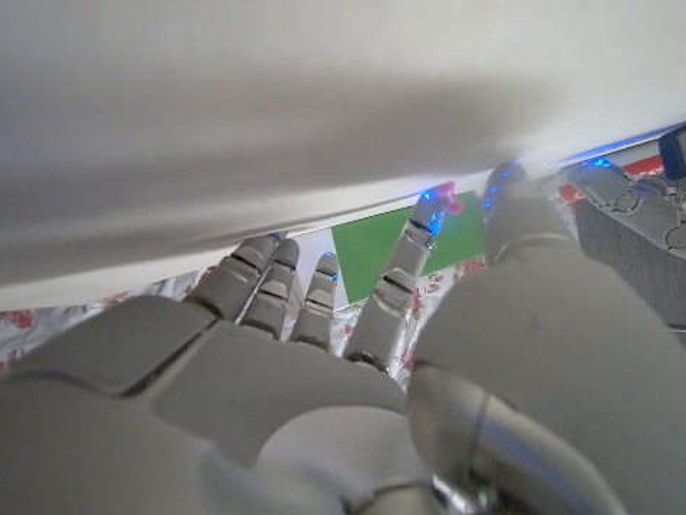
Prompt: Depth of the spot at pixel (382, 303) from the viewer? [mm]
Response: 116

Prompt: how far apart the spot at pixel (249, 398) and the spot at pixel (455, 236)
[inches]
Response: 11.7

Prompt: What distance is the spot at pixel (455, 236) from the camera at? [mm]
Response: 321

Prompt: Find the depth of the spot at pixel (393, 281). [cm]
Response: 12.2

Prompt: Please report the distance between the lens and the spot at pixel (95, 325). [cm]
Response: 6.1

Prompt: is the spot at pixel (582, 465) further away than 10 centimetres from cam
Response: No

